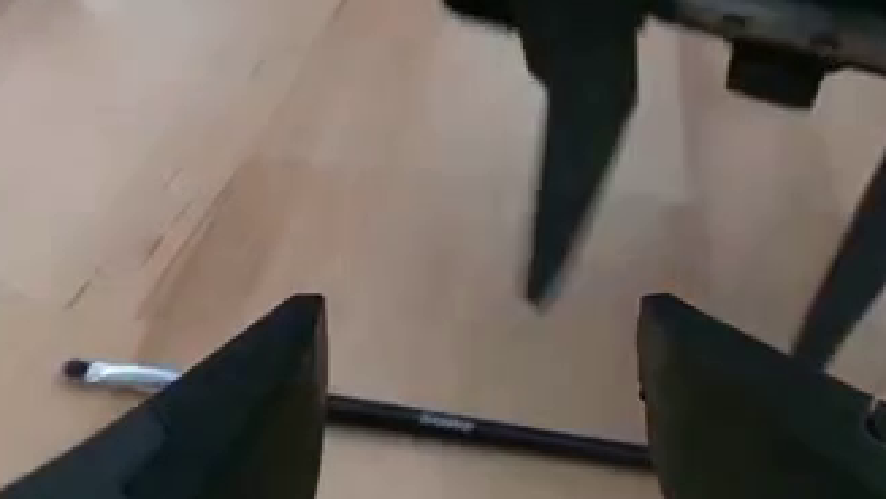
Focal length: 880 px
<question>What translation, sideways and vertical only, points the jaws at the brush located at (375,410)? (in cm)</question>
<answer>left 1.7, down 5.9</answer>
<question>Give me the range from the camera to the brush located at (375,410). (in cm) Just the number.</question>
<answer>19.7</answer>
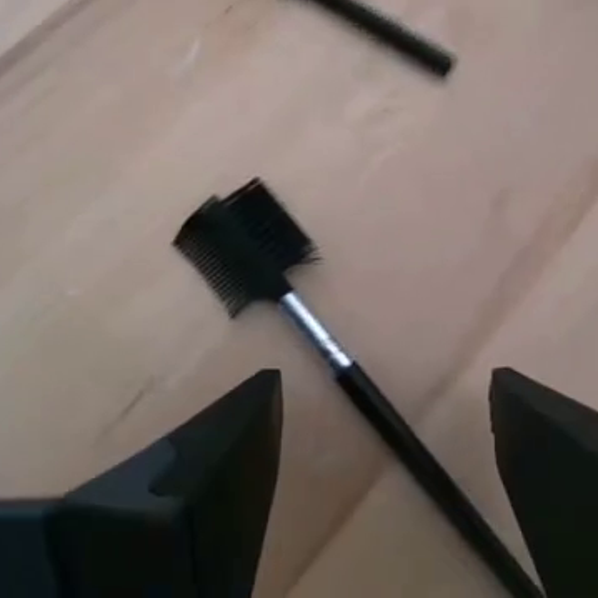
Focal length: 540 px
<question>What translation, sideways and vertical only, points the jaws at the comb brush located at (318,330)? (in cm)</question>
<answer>left 1.5, up 0.7</answer>
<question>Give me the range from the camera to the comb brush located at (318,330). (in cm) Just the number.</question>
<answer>12.4</answer>
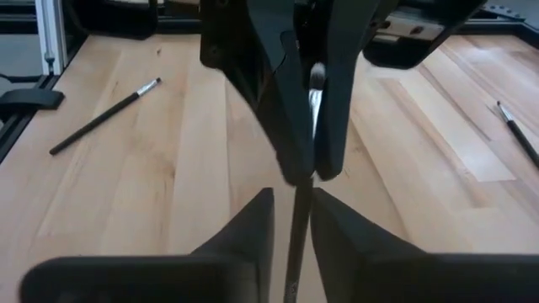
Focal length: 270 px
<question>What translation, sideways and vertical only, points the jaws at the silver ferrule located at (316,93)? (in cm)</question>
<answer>right 0.7, up 4.1</answer>
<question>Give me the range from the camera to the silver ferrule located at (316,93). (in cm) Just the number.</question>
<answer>9.7</answer>
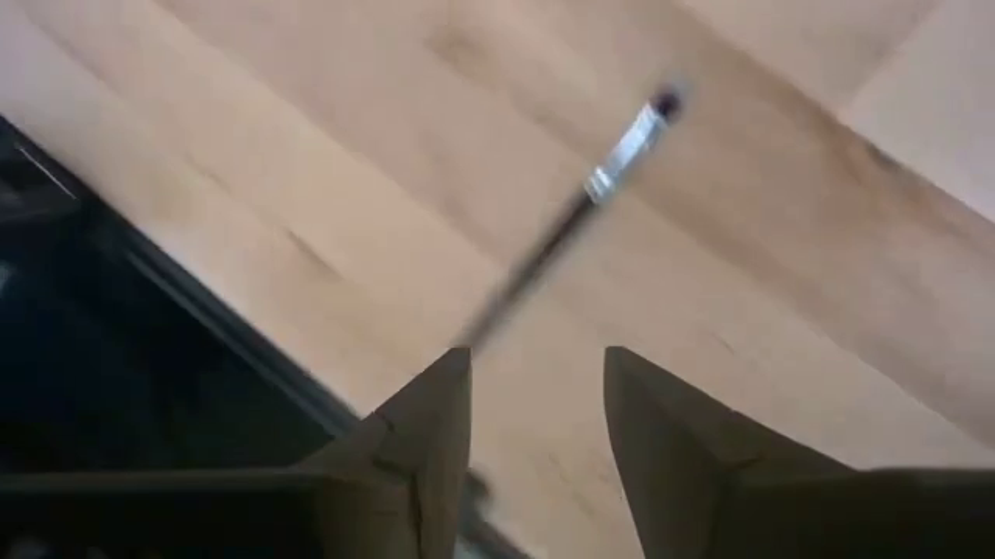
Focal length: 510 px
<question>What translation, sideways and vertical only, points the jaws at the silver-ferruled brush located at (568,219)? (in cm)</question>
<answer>right 1.4, up 1.6</answer>
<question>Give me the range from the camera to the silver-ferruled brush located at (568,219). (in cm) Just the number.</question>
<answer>16.9</answer>
